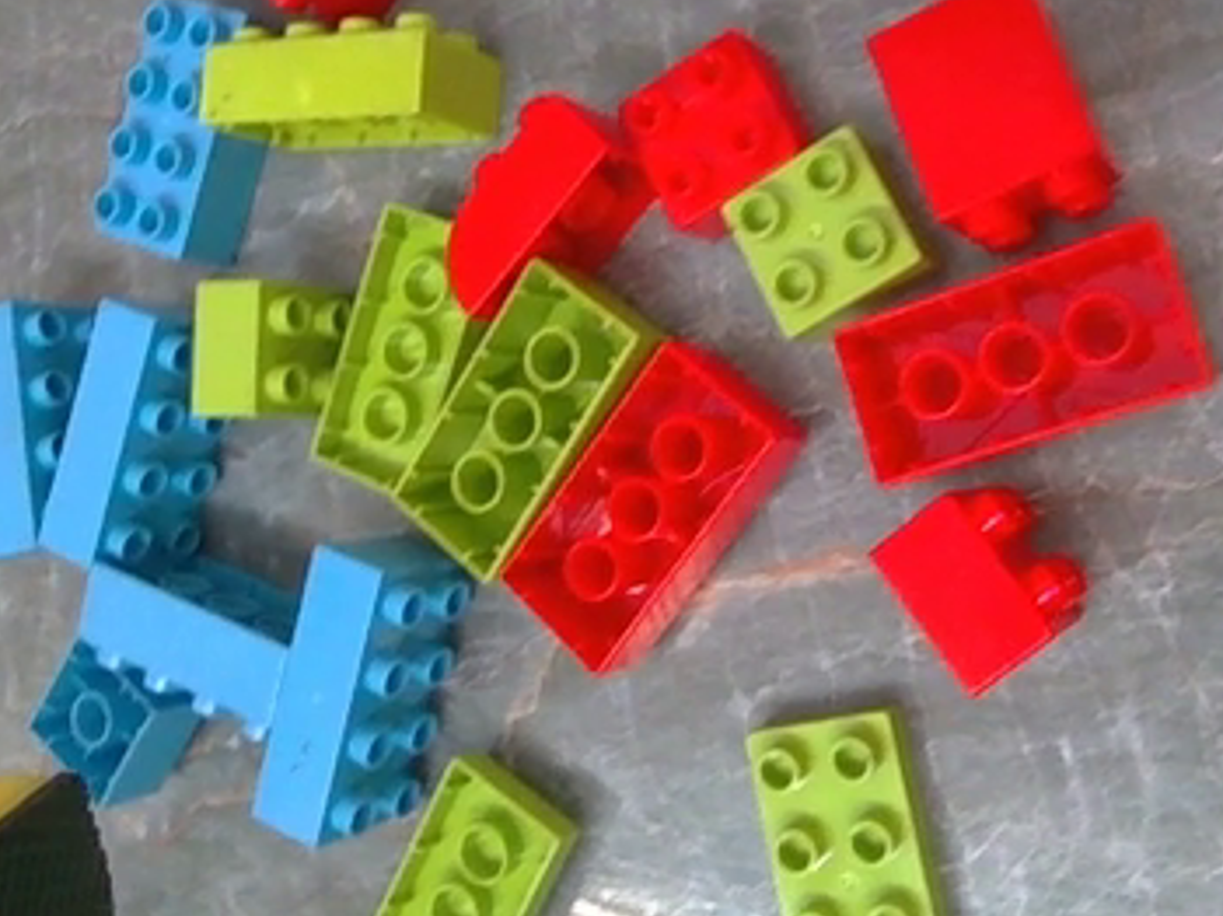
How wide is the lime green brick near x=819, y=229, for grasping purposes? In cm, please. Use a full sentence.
From the image, the width of the lime green brick near x=819, y=229 is estimated at 3.1 centimeters.

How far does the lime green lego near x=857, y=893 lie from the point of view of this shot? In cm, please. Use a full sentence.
Relative to the camera, the lime green lego near x=857, y=893 sits at a depth of 26.9 centimeters.

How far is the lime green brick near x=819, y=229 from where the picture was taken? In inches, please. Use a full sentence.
The lime green brick near x=819, y=229 has a depth from the camera of 10.7 inches.

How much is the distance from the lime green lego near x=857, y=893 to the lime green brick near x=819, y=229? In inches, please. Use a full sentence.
A string stretched from the lime green lego near x=857, y=893 to the lime green brick near x=819, y=229 would measure 5.2 inches.

